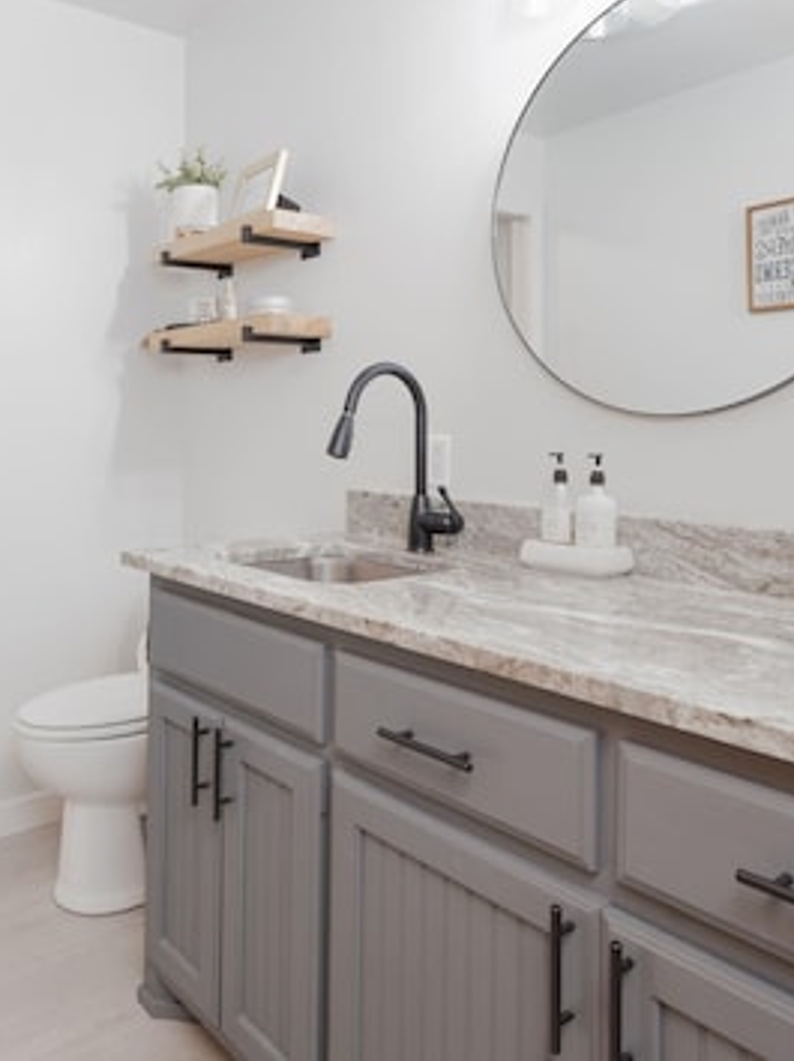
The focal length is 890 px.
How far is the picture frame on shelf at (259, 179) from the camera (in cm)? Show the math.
Opposite edges: (286, 148), (231, 218)
Actual size ≈ 24.7 cm
Size in pixels = sqrt((286 - 231)^2 + (218 - 148)^2) = 89 px
Depth = focal length * actual size / size in pixels = 890 * 24.7 / 89 = 247.0 cm
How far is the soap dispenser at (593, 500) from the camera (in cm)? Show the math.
Opposite edges: (596, 453), (595, 548)
Actual size ≈ 17.4 cm
Size in pixels = sqrt((596 - 595)^2 + (548 - 453)^2) = 95 px
Depth = focal length * actual size / size in pixels = 890 * 17.4 / 95 = 163.0 cm
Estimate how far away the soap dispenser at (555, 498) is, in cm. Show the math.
Opposite edges: (556, 451), (555, 544)
Actual size ≈ 17.6 cm
Size in pixels = sqrt((556 - 555)^2 + (544 - 451)^2) = 93 px
Depth = focal length * actual size / size in pixels = 890 * 17.6 / 93 = 168.4 cm
